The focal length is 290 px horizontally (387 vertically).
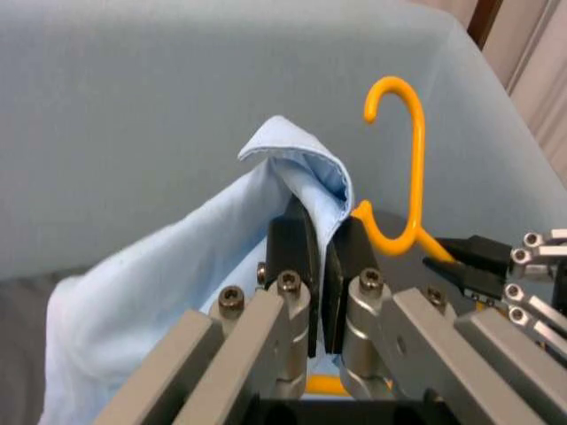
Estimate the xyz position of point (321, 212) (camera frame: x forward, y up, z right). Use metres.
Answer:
(0.123, 0.001, 0.017)

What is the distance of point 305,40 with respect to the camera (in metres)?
0.54

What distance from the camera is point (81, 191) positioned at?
523mm

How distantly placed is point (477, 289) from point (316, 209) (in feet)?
0.57

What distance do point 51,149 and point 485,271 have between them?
61.6cm

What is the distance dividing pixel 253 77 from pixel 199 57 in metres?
0.10

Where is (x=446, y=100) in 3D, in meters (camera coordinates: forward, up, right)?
(0.629, 0.188, 0.362)

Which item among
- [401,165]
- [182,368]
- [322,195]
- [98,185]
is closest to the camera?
[182,368]

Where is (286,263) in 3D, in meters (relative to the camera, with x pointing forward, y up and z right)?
(0.104, -0.013, 0.002)

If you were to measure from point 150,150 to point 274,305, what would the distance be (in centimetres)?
52.4

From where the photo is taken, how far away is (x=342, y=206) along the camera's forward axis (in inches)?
4.98

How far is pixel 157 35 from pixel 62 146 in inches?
8.48

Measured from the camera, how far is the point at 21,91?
0.43 m

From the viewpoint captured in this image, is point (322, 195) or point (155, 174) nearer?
point (322, 195)

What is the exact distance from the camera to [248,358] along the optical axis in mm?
66

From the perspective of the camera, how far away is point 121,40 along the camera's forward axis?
0.45 meters

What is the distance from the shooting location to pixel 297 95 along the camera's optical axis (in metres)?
0.57

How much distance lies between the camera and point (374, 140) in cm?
68.2

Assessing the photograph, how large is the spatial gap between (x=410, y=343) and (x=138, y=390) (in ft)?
0.21

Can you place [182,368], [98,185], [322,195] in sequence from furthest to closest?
1. [98,185]
2. [322,195]
3. [182,368]

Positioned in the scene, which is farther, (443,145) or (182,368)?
(443,145)

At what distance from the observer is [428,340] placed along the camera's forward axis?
68mm

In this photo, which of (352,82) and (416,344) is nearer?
(416,344)
